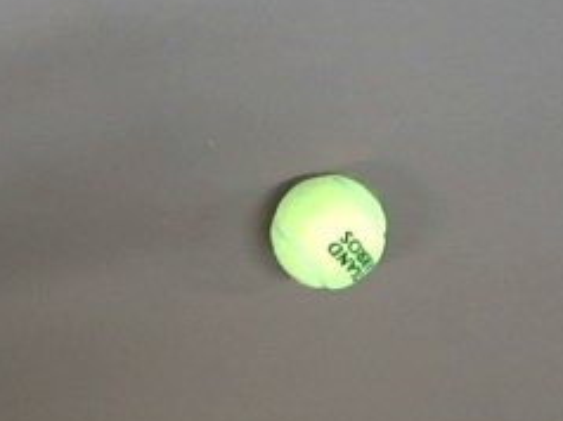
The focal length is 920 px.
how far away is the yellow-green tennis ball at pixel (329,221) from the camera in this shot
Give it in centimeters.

53.1 centimeters

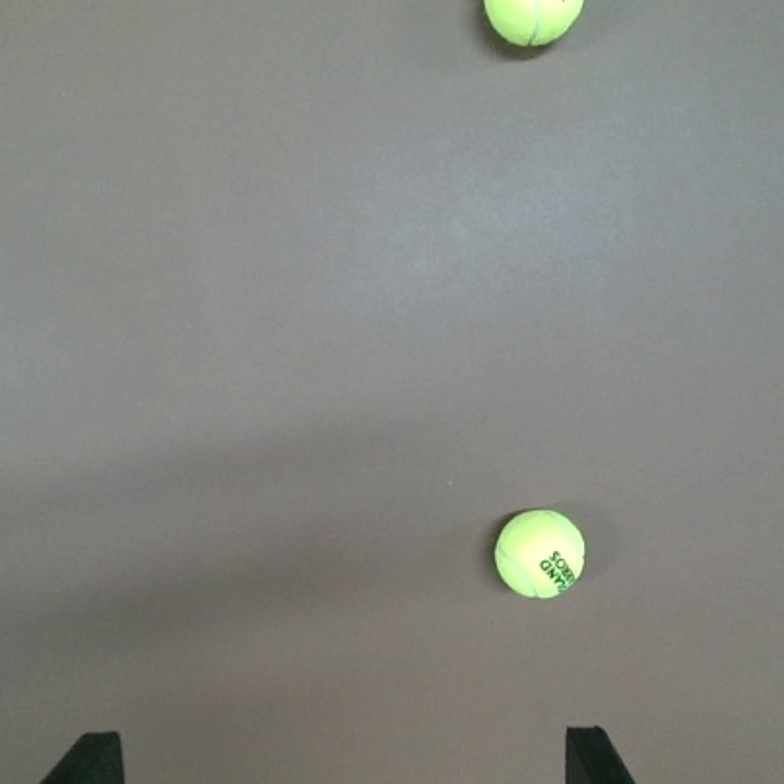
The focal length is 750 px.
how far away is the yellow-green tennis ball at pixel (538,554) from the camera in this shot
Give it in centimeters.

56.2 centimeters

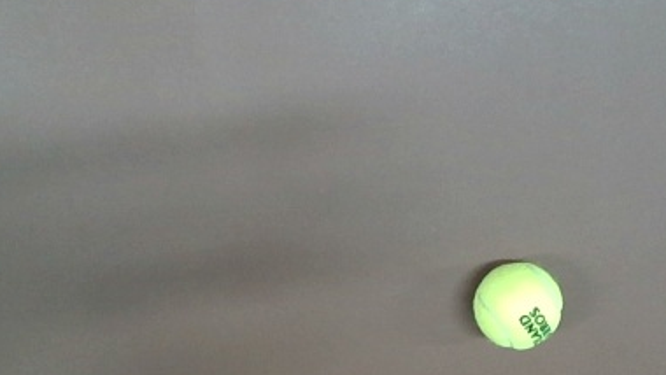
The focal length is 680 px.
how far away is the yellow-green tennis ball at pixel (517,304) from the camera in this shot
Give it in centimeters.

51.4 centimeters

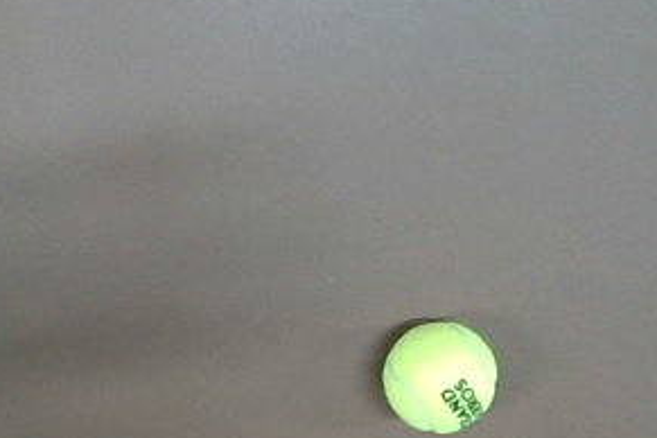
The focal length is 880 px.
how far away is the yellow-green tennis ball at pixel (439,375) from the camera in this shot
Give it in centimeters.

51.5 centimeters

